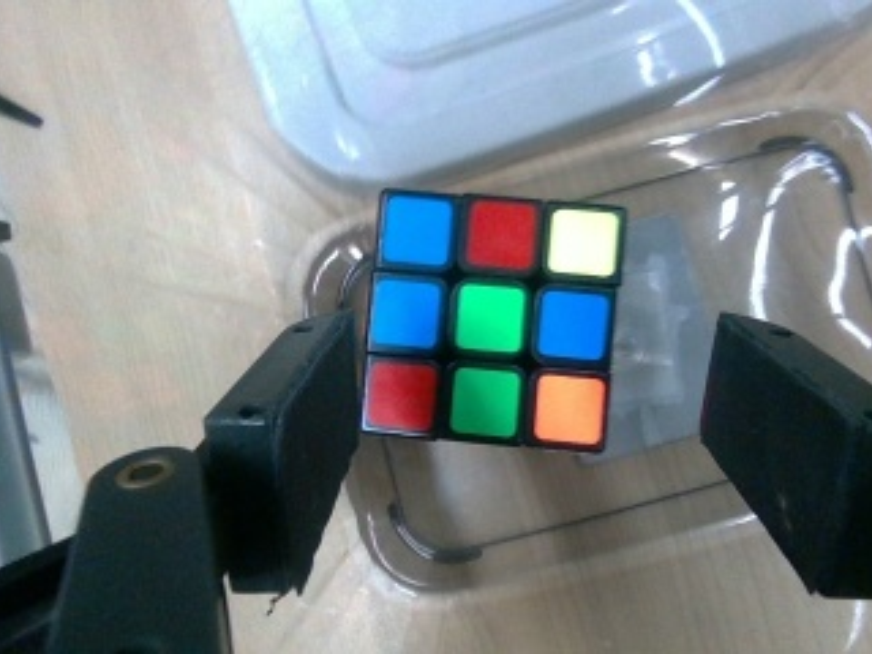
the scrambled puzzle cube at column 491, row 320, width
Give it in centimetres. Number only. 5.1
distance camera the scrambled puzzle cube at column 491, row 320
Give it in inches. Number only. 5.2
